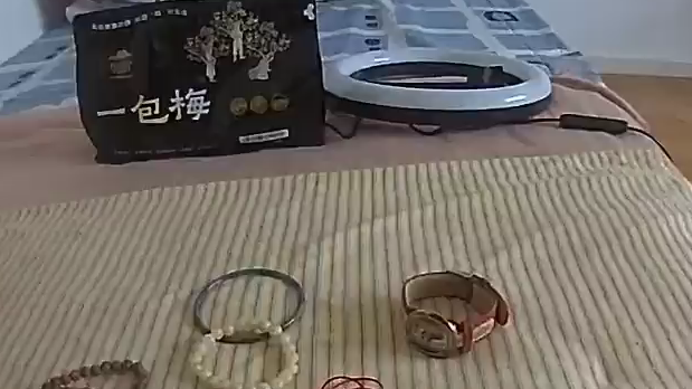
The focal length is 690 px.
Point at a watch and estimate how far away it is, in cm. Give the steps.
Position in the image: (454, 315)
Edge pixels: (404, 314), (510, 314)
Apparent span = 510 - 404 = 106 px
Physical span ≈ 6.3 cm
Distance from the camera = focal length · physical span / apparent span = 690 · 6.3 / 106 = 41.0 cm
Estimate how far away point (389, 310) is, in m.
0.417
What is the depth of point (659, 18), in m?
1.819
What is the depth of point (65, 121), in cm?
71.9
